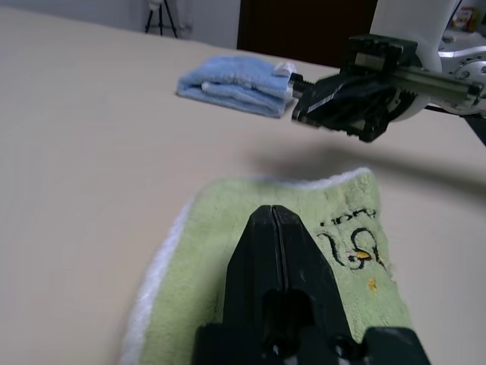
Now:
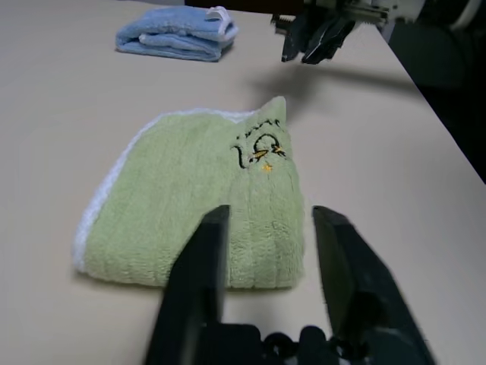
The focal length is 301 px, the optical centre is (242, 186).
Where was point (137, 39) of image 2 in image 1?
[199, 86]
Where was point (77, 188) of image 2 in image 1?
[121, 271]
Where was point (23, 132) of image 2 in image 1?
[73, 184]
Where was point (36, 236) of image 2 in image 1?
[66, 338]
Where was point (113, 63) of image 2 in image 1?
[172, 109]
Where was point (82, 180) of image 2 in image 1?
[127, 260]
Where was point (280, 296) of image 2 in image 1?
out of view
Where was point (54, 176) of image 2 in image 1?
[97, 248]
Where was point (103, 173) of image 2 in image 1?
[151, 253]
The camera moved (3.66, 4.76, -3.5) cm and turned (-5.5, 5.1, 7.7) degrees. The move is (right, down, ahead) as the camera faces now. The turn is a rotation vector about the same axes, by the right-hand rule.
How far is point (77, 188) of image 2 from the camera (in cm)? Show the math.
Match in image 1: (121, 271)
Lens distortion: small
Corrected for the turn = (121, 271) rotated by (5.5, -5.1, -7.7) degrees = (103, 261)
Shift in y = 261 - 188 = 73 px
Pixels from centre = 261 - 186 = 75 px
Depth = (focal length × move down - pixels from centre × move ahead) / shift = (301 × 4.76 - 75 × (-3.5)) / 73 = (1432.76 - (-262.5)) / 73 = 1695.26 / 73 = 23.2 cm
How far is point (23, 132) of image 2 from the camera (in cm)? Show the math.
Match in image 1: (73, 184)
Lens distortion: small
Corrected for the turn = (73, 184) rotated by (5.5, -5.1, -7.7) degrees = (35, 180)
Shift in y = 180 - 132 = 48 px
Pixels from centre = 180 - 186 = -6 px
Depth = (focal length × move down - pixels from centre × move ahead) / shift = (301 × 4.76 - (-6) × (-3.5)) / 48 = (1432.76 - 21) / 48 = 1411.76 / 48 = 29.4 cm
